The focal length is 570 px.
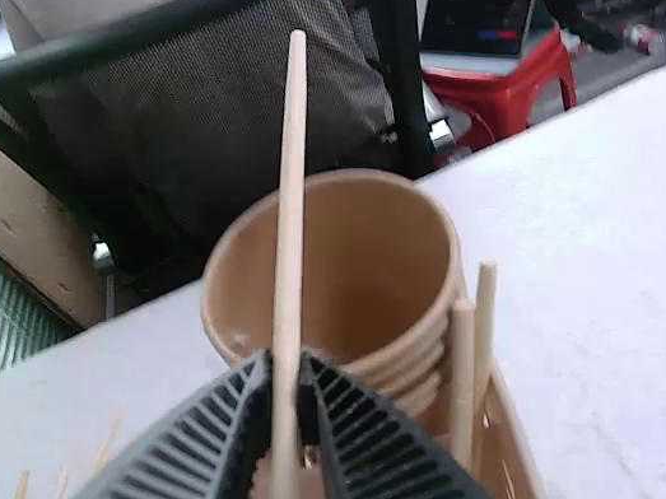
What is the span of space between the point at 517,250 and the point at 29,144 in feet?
1.66

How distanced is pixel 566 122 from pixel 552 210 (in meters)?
0.10

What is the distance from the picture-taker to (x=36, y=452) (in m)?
0.43

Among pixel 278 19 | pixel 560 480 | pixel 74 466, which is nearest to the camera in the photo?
pixel 560 480

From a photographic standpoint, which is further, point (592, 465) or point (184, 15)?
point (184, 15)

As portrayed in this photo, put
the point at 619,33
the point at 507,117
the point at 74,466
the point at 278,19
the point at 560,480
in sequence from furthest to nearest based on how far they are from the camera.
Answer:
the point at 619,33 > the point at 507,117 > the point at 278,19 > the point at 74,466 > the point at 560,480

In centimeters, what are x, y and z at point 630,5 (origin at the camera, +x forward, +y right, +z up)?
(199.4, 100.5, 82.3)

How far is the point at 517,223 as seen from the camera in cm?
41.7

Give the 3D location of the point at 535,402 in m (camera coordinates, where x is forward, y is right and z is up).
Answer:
(0.320, 0.111, -0.084)

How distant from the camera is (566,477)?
0.939 feet

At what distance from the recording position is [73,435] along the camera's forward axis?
427 millimetres

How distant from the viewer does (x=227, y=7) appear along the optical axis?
0.52m

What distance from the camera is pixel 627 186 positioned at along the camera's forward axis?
1.329ft

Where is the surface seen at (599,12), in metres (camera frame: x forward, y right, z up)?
(2.041, 0.919, 0.821)

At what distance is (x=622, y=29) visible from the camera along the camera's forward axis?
6.280 ft

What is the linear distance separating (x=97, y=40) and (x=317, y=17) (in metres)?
0.22

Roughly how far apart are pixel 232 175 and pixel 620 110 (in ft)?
1.36

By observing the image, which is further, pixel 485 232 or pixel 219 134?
pixel 219 134

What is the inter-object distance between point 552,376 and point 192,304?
11.38 inches

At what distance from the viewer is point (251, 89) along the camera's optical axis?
2.033ft

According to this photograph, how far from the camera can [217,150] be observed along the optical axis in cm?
65.7

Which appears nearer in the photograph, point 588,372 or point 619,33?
point 588,372

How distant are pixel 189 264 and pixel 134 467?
29.02 inches
